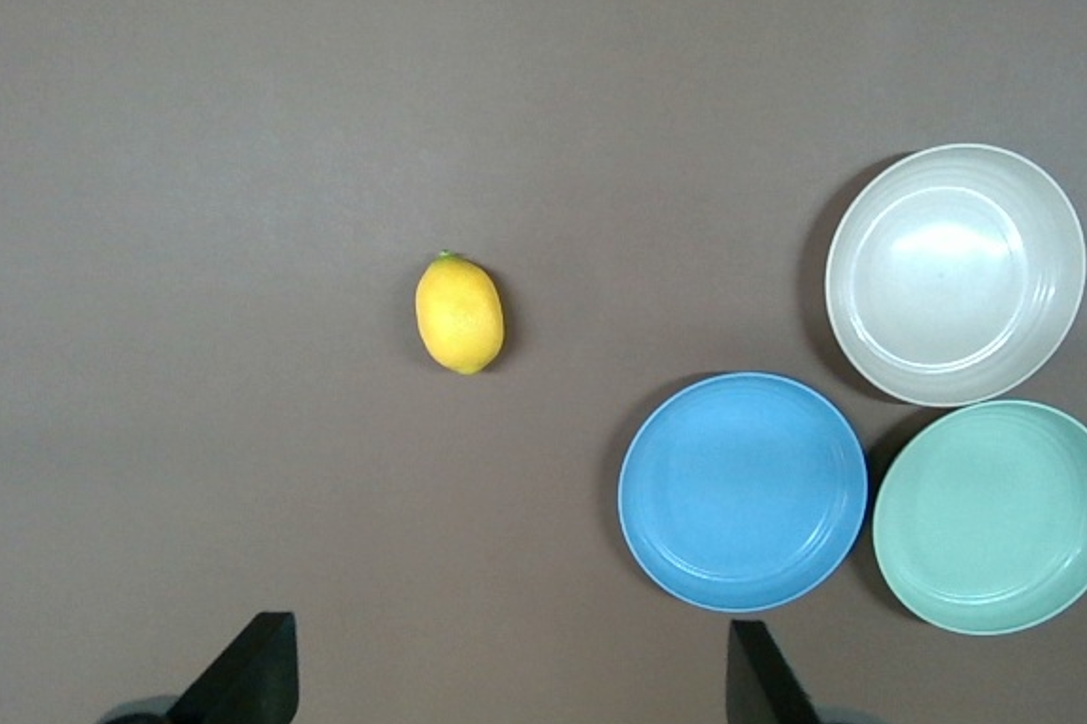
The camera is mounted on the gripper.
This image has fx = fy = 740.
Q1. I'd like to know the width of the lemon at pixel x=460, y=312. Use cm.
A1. 6.1 cm.

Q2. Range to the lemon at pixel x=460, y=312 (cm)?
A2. 51.8 cm.

